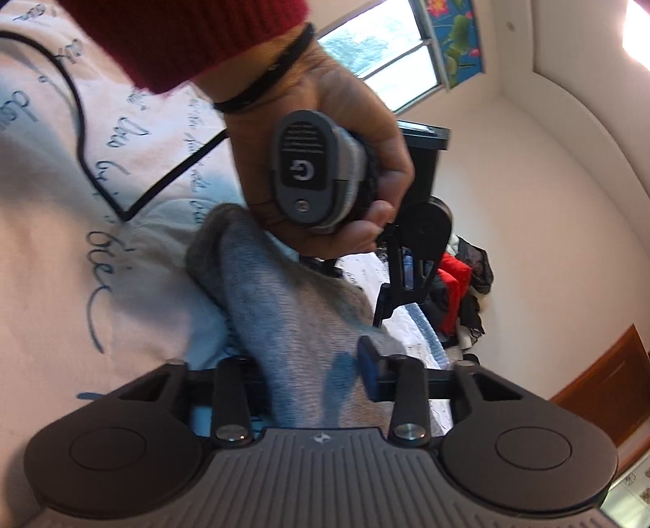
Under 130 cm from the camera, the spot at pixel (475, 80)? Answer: nope
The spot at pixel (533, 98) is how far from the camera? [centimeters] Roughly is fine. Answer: 215 cm
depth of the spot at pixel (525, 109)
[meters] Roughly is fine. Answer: 2.40 m
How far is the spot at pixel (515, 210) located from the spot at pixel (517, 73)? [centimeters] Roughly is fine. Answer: 147 cm
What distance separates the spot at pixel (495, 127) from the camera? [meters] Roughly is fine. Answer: 2.53 m
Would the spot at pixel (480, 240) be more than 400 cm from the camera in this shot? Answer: nope
